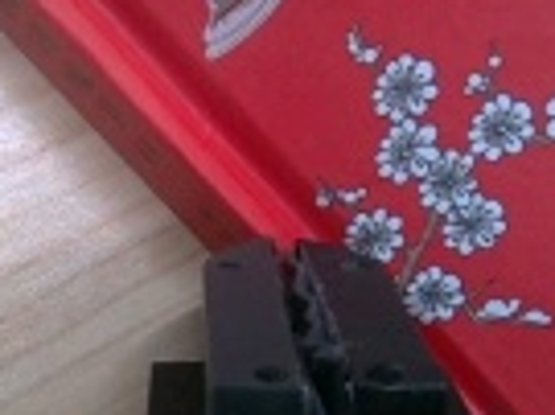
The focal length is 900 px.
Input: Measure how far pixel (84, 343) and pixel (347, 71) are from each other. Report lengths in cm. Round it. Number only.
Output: 4
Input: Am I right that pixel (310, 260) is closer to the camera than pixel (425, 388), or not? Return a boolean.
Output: False
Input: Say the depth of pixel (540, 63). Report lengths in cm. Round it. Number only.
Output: 10
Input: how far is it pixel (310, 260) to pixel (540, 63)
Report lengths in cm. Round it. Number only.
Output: 3
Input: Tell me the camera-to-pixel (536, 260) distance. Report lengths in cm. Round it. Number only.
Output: 11
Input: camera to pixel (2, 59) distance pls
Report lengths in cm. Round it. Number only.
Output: 11
